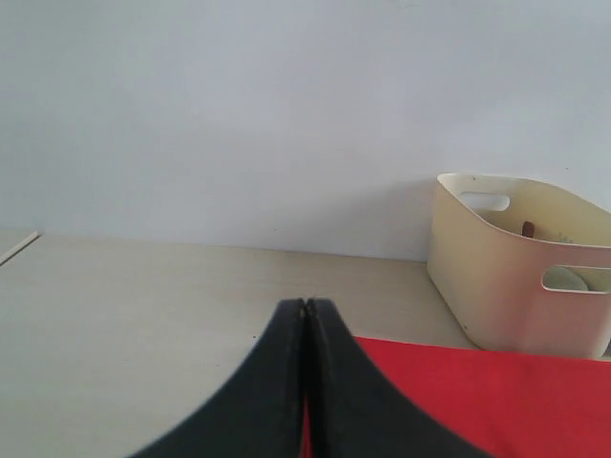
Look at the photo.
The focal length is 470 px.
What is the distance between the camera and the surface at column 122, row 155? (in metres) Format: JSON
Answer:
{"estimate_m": 0.662}
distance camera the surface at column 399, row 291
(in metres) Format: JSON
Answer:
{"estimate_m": 0.626}
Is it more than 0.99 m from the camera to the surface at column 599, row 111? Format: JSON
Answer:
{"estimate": false}
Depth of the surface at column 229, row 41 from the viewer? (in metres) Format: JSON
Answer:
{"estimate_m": 0.605}
